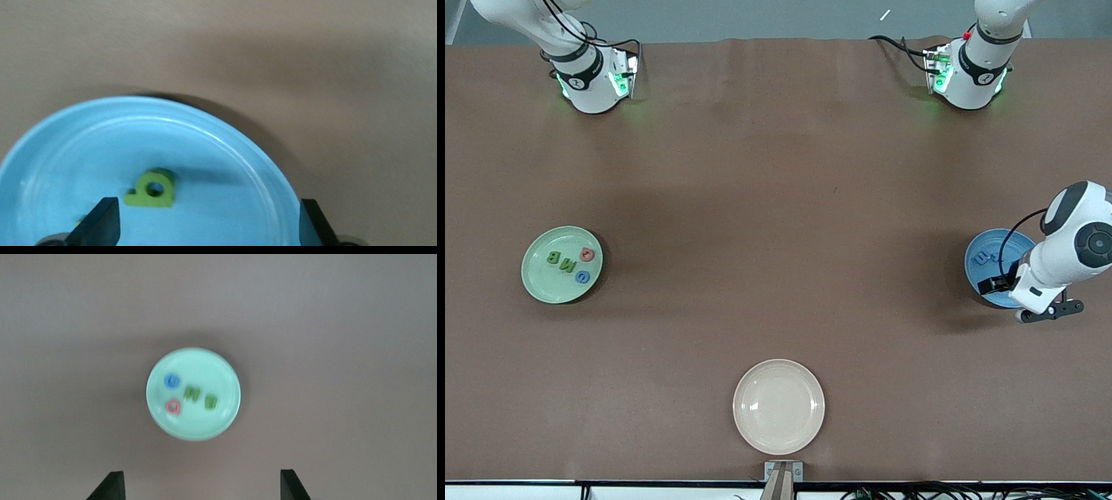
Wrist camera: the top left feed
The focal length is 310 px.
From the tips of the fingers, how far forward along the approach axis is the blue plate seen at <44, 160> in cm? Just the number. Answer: 3
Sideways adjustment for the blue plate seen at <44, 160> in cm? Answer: 11 to the left
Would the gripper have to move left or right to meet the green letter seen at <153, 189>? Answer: left
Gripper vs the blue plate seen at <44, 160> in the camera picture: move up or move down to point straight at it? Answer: up
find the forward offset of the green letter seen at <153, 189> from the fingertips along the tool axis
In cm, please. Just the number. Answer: 4
